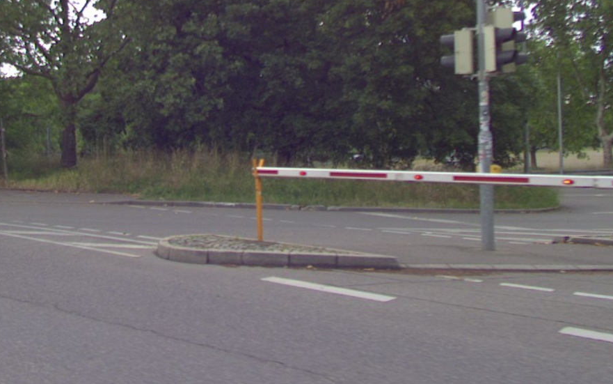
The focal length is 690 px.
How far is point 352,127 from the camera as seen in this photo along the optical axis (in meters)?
19.6

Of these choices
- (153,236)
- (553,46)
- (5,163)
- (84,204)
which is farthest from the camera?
(553,46)

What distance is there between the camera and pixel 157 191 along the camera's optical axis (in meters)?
17.3

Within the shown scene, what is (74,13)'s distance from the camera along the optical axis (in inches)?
835

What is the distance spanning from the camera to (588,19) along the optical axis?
39596 millimetres

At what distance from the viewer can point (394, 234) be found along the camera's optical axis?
1222 cm

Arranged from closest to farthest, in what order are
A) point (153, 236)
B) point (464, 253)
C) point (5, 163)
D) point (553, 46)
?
point (464, 253), point (153, 236), point (5, 163), point (553, 46)

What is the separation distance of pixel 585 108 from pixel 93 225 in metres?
35.9

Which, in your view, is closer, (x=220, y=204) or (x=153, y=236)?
(x=153, y=236)

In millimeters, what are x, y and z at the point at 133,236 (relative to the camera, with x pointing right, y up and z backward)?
(-2798, -715, -11084)

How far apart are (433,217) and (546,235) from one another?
396 cm

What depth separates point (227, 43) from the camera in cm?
2178

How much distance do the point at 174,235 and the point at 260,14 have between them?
31.0 ft

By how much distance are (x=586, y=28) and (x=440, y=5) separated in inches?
906

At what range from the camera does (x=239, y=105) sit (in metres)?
20.4

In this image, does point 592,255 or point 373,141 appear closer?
point 592,255

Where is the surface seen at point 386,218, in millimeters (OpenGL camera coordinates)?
(1638, -523, -15638)

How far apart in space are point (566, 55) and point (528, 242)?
31.4 meters

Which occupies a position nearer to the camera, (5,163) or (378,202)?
(378,202)

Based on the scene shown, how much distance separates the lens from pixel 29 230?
1141cm

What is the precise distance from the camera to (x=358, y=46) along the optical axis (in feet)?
60.1

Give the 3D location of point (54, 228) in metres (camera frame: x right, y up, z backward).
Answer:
(-4.42, -0.66, -11.78)

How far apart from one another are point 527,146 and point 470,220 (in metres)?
6.70
